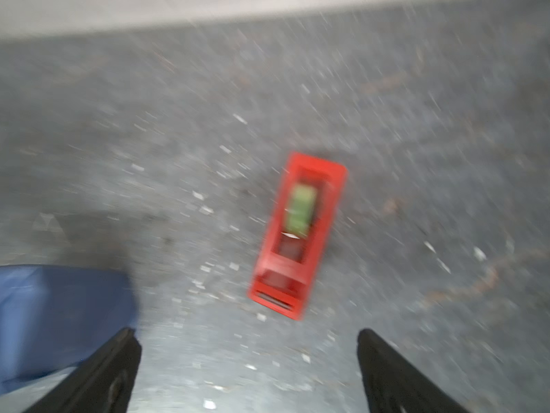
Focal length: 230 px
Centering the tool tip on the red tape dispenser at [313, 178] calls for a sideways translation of 7 cm to the right.
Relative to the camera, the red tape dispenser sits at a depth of 25 cm.
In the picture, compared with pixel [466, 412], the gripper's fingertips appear higher.
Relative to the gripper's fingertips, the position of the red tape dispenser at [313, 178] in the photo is higher.
